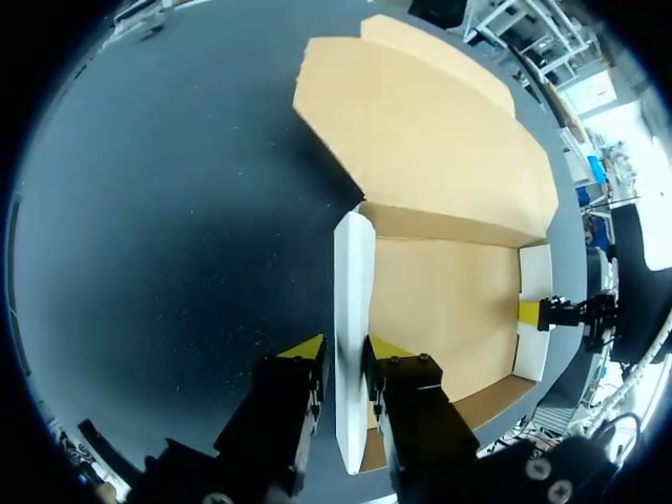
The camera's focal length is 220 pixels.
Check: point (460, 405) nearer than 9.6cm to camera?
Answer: No.
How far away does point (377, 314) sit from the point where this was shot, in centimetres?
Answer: 13.0cm.
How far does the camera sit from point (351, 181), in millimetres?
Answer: I'd estimate 133mm.
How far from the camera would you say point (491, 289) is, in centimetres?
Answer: Approximately 16.1cm.
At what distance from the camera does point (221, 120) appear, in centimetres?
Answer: Estimated at 11.2cm.
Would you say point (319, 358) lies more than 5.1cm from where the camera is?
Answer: Yes.
